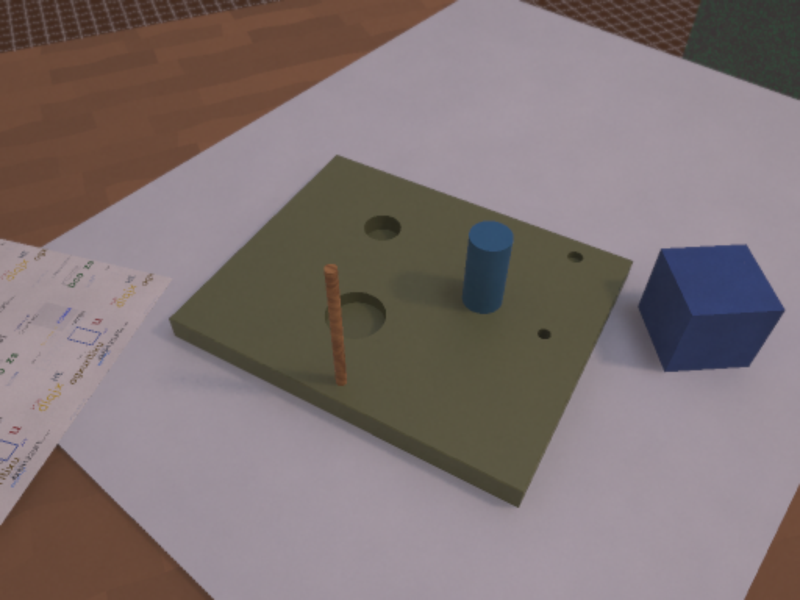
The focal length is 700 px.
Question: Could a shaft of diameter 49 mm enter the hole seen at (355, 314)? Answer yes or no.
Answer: No

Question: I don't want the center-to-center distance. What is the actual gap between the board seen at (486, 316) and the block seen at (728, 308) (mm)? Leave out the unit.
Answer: 10

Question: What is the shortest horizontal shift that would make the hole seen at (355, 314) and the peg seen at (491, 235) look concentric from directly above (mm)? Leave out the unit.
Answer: 60

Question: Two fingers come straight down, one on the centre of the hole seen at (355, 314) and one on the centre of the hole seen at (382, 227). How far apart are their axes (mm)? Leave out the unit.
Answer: 60

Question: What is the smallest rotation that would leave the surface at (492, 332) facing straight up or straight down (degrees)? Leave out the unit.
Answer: 0

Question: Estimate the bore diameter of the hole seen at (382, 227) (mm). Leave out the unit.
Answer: 19

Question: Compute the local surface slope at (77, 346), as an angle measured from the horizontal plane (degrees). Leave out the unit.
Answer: 0

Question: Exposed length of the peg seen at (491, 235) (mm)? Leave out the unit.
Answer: 40

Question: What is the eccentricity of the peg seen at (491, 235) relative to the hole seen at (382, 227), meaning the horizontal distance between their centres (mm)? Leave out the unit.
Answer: 68

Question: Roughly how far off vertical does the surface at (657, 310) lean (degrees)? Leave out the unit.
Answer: 0

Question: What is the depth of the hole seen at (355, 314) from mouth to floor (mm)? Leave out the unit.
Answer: 8

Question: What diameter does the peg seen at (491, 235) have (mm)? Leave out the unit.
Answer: 19

